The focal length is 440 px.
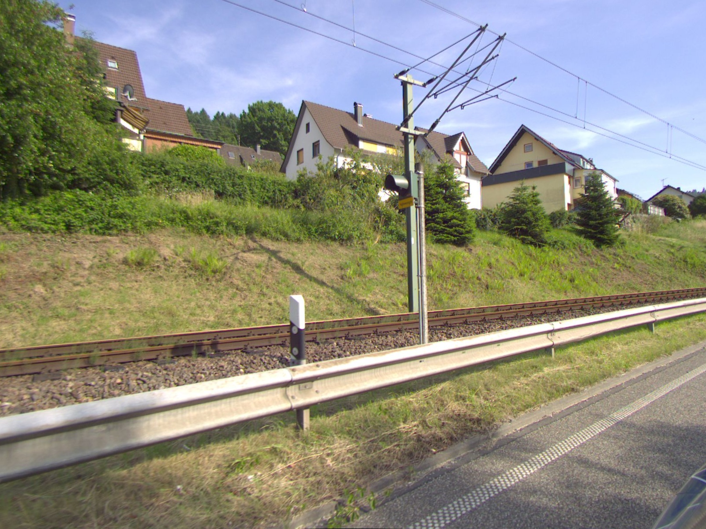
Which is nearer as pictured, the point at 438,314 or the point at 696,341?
the point at 696,341

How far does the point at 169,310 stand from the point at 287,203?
8.52 meters

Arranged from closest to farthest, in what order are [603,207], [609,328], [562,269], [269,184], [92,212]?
[609,328], [92,212], [269,184], [562,269], [603,207]

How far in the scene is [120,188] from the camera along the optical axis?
15.1m

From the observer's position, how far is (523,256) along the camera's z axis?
25137mm

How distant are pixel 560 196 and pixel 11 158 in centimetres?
5367

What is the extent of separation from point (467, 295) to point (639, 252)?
22.7m

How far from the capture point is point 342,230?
19.2 metres

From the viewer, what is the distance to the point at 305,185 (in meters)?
19.8

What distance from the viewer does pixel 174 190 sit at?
17.7m

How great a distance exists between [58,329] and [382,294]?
32.3 feet

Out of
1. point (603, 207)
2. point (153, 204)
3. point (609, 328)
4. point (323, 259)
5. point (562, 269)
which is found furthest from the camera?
point (603, 207)

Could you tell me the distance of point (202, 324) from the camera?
1158cm

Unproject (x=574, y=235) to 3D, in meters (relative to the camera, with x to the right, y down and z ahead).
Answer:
(15.72, -1.99, 31.11)

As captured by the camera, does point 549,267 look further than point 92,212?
Yes

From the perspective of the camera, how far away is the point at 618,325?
7.02 m

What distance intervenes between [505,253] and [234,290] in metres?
16.5

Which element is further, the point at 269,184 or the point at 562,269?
the point at 562,269

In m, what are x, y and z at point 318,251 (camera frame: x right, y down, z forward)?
(-1.40, -0.50, 17.66)

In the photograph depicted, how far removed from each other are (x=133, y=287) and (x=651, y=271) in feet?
109

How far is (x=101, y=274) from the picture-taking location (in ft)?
39.9

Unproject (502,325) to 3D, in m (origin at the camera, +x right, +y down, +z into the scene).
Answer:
(3.08, 1.21, 9.03)

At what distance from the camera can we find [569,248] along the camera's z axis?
2965 cm
